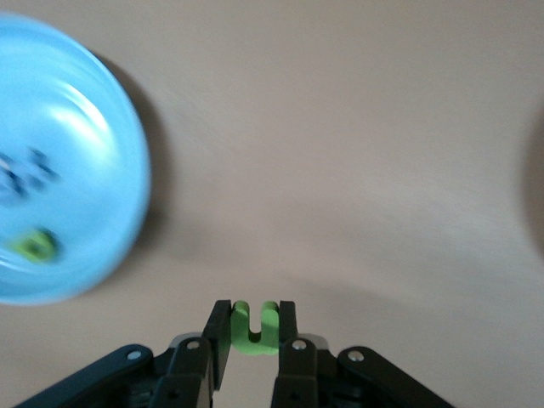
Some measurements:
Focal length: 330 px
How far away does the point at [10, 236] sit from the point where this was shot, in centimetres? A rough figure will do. I'd say 25 cm.
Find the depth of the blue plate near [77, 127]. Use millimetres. Close to 245 mm.
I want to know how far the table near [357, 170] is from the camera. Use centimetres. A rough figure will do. Estimated at 25 cm.
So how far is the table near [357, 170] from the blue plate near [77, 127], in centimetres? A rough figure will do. ~21 cm
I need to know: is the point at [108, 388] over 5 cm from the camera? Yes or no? Yes
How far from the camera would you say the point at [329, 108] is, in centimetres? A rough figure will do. I'd estimate 24 cm.
